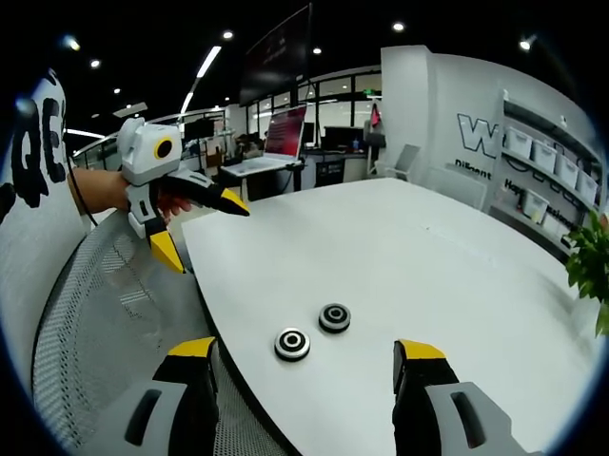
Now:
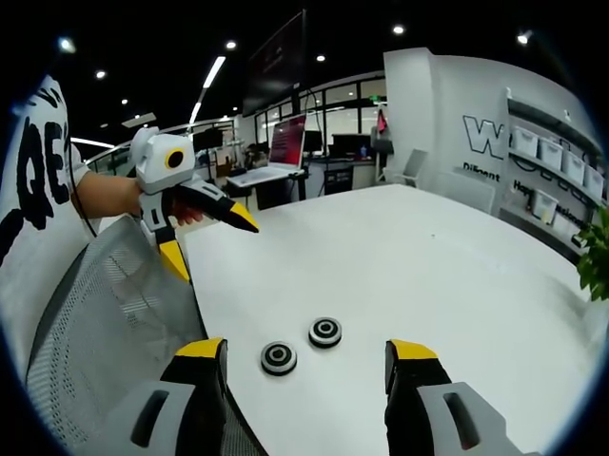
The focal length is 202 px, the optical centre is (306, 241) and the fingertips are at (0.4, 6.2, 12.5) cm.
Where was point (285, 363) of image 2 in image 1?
[300, 349]
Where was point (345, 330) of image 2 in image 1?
[352, 316]
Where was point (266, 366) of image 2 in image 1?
[281, 352]
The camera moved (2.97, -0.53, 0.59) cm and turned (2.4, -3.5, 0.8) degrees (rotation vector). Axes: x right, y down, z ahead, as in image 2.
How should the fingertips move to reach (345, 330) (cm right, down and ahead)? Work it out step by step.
Same point in image 1: (352, 316)
Lens distortion: small
Corrected for the turn = (352, 316) rotated by (-2.4, 3.5, -0.8) degrees = (367, 326)
Disparity in x = 367 - 345 = 22 px
Pixels from centre = 367 - 306 = 61 px
Depth = (focal length * move right - pixels from centre * move ahead) / disparity = (202 * 2.97 - 61 * 0.59) / 22 = (599.94 - 35.99) / 22 = 563.95 / 22 = 25.6 cm
Right of the camera: about 5.4 cm
Down from the camera: about 12.3 cm
From the fingertips = (right, down, depth) - fingertips = (5.4, 12.3, 25.6) - (0.4, 6.2, 12.5) = (5.0, 6.1, 13.1) cm
Between the fingers? no
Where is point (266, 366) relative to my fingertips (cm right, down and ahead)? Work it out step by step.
Same point in image 1: (281, 352)
Lens distortion: too large to triangulate
Depth: about 19.1 cm
Right of the camera: about -4.4 cm
Down from the camera: about 13.9 cm
From the fingertips = (right, down, depth) - fingertips = (-4.4, 13.9, 19.1) - (0.4, 6.2, 12.5) = (-4.8, 7.7, 6.6) cm
Between the fingers? no
